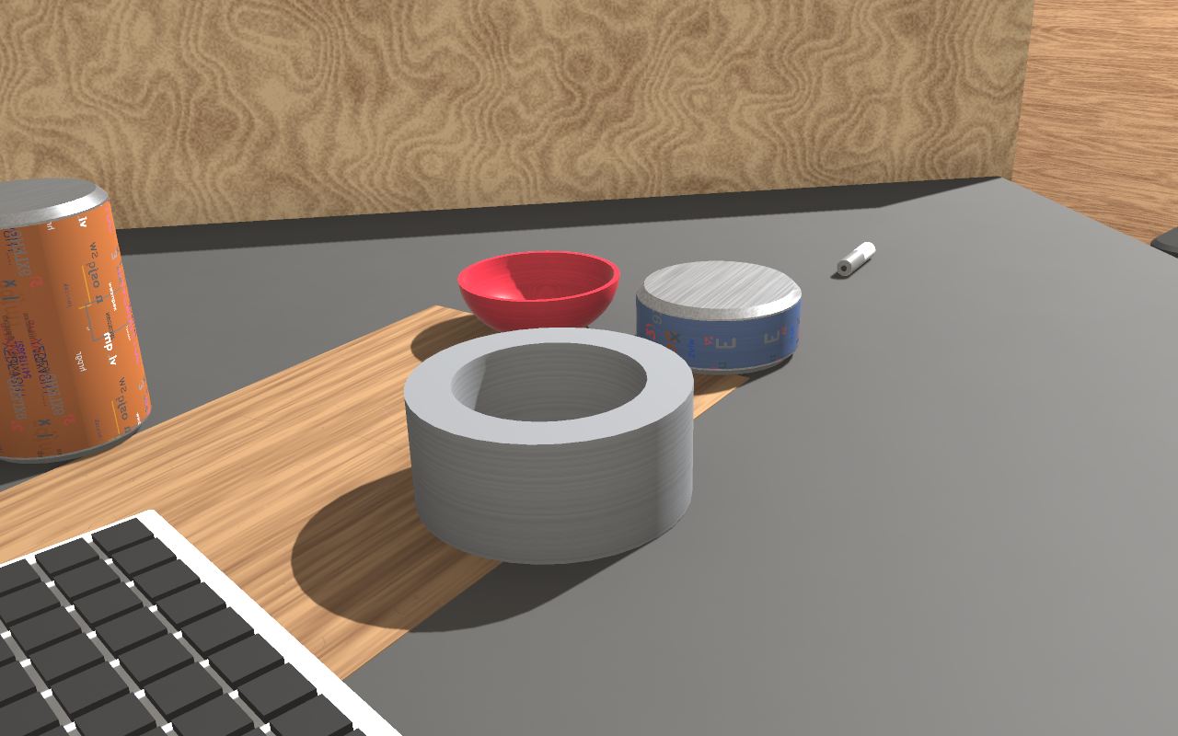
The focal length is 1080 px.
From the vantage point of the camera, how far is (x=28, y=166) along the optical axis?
2.622 feet

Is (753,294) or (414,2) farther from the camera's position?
(414,2)

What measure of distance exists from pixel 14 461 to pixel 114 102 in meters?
0.411

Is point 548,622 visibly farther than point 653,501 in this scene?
No

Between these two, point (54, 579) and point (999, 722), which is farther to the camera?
point (54, 579)

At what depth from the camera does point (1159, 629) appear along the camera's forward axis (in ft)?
1.126

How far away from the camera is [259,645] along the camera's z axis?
0.320 meters

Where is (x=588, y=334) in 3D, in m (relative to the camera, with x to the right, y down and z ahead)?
(0.000, -0.014, 0.461)

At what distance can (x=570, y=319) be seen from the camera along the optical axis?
56.4 cm

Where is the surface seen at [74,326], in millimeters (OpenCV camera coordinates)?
(-215, -18, 452)

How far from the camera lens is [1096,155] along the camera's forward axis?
3015 mm

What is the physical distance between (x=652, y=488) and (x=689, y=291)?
18.0 centimetres

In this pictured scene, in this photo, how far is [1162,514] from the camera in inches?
16.01

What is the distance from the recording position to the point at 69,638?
0.325 metres

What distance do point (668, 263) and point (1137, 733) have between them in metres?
0.453

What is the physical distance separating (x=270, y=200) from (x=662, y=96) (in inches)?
12.35

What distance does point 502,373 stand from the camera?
1.483 feet
